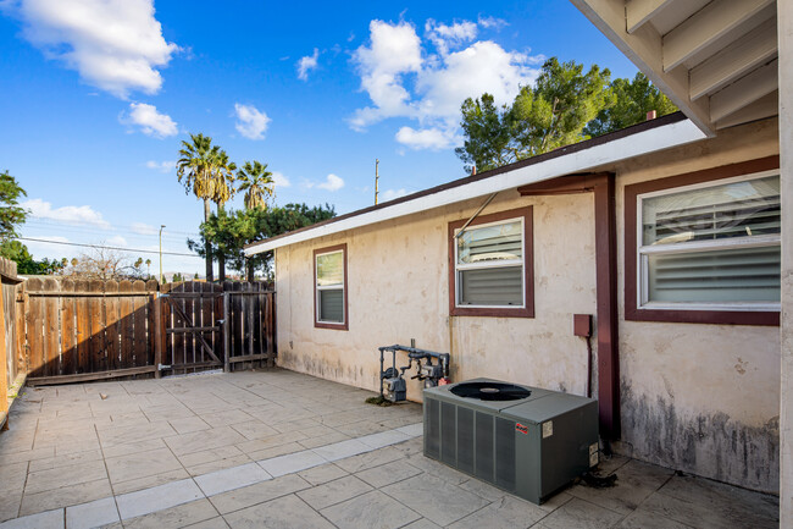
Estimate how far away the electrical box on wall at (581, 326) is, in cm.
340.3
